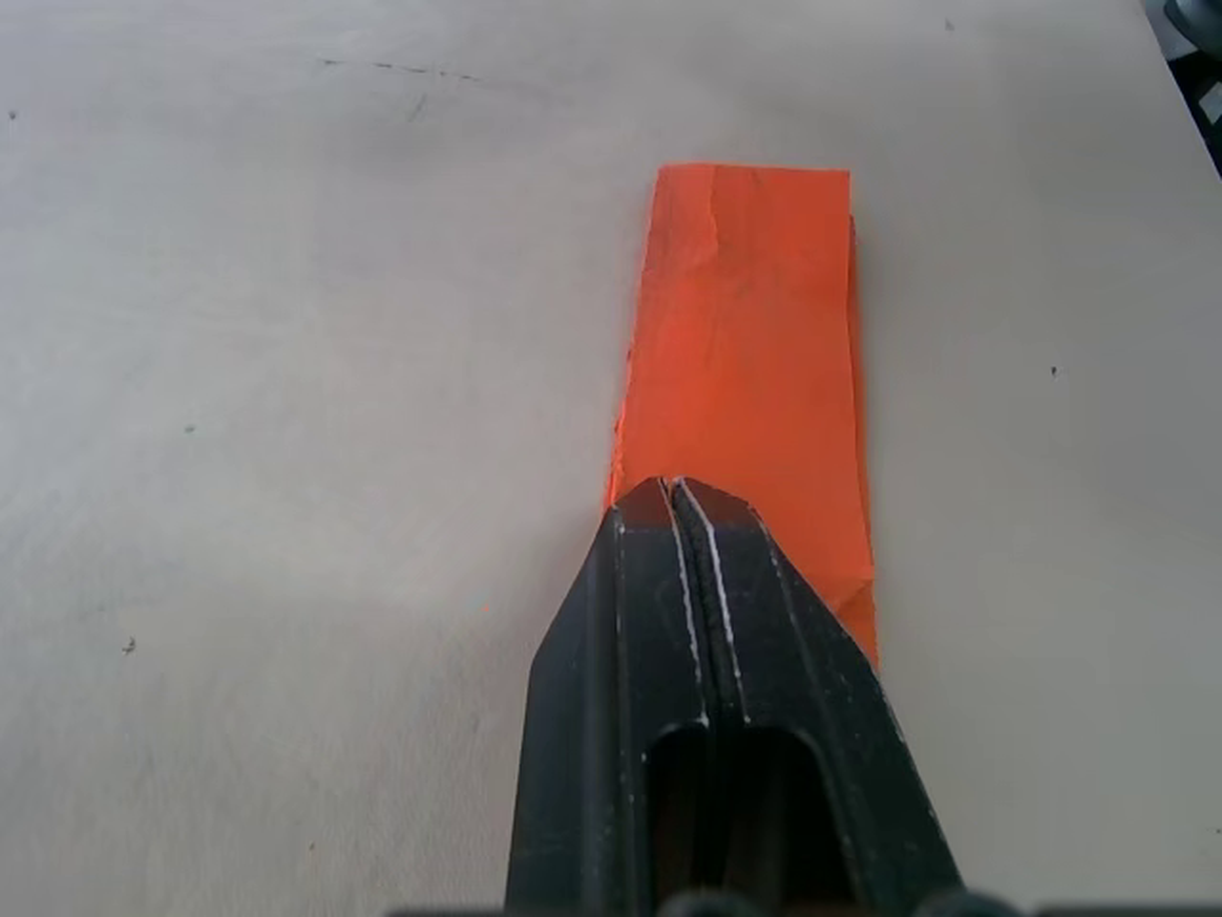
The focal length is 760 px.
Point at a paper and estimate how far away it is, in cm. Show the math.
Pixel: (745, 402)
Endpoints: (619, 417), (861, 410)
Size in the image = √((861 − 619)² + (417 − 410)²) = 242 px
True size ≈ 3.7 cm
Distance from the camera = focal length × true size ÷ size in the image = 760 × 3.7 ÷ 242 = 11.6 cm
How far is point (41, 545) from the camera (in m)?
0.10
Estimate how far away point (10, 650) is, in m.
0.10
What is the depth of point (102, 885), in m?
0.08
